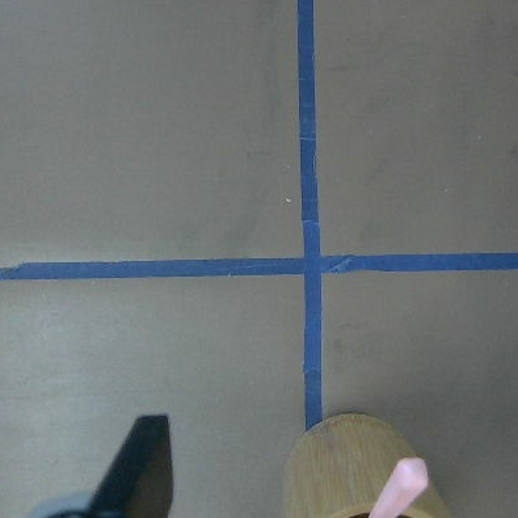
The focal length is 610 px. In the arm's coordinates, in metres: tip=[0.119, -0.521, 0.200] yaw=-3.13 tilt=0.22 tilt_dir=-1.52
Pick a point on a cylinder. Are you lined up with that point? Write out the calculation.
Cylinder: pixel (340, 467)
Going straight down, the gripper lands at: (329, 348)
Gap right in the image ~ 0.002 m
Gap up in the image ~ -0.046 m
Image right, in the arm's axes = (cos(yaw), sin(yaw)) = (cos(-3.13), sin(-3.13)) = (-1.000, -0.012)
Image up, in the arm's axes = (-sin(yaw), cos(yaw)) = (0.012, -1.000)
Move = gap right * image right + gap up * image up = 0.002 * (-1.000, -0.012) + (-0.046) * (0.012, -1.000) = (-0.003, 0.046) m
New position = tip + move = (0.119, -0.521) + (-0.003, 0.046) = (0.116, -0.475) m
Length of the move = sqrt((-0.003)**2 + 0.046**2) = 0.046 m
Lined up (within 0.02 m)? 0.046 >= 0.02, so no
